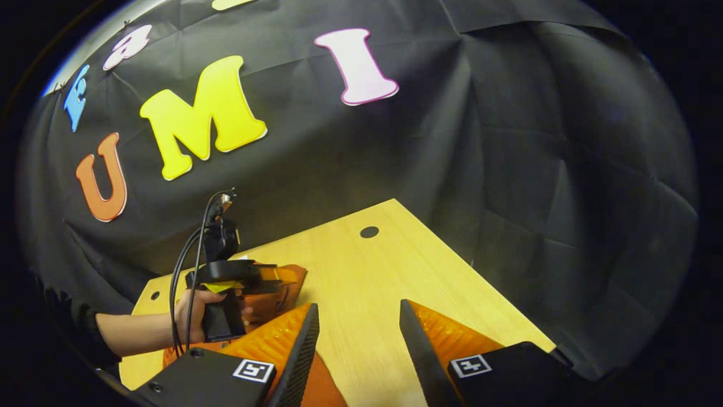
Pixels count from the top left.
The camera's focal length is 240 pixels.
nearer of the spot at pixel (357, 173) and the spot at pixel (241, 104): the spot at pixel (241, 104)
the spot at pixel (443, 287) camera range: 0.391 m
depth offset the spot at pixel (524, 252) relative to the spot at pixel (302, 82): 0.118 m
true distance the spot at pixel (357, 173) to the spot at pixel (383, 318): 0.479 m
